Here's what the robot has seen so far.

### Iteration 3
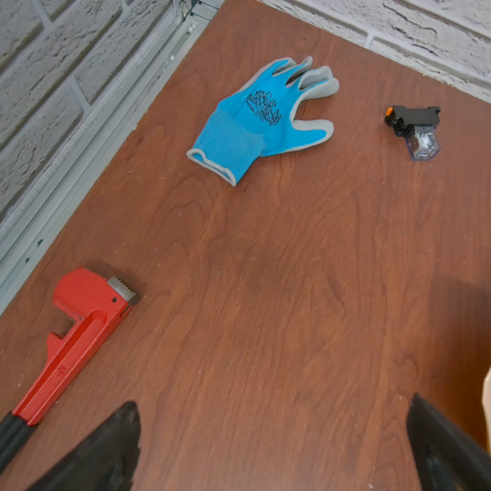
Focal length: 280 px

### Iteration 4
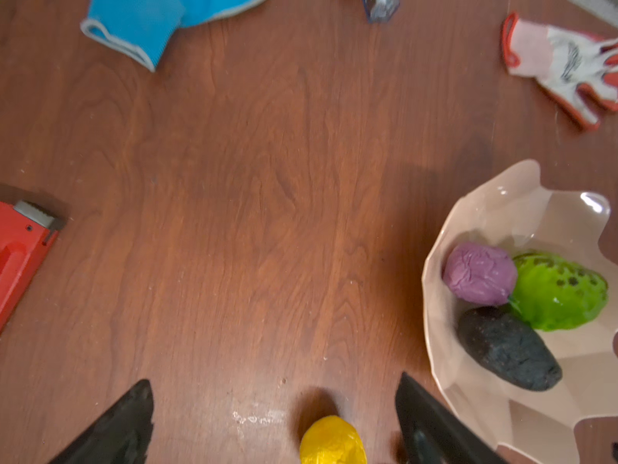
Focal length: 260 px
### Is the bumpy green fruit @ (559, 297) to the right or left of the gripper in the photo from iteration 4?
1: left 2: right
2: right

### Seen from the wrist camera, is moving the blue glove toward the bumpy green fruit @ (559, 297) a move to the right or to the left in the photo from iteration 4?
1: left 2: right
2: right

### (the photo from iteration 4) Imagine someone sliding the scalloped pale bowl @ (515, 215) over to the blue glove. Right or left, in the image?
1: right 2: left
2: left

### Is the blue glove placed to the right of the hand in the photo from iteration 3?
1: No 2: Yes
1: No

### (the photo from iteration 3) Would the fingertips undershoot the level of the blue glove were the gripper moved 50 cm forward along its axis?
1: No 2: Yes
1: No

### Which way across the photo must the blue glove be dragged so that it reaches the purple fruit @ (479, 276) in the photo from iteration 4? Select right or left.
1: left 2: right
2: right

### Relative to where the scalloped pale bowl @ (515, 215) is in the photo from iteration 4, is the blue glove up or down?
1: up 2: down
1: up

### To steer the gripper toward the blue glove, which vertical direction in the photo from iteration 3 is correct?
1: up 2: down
1: up

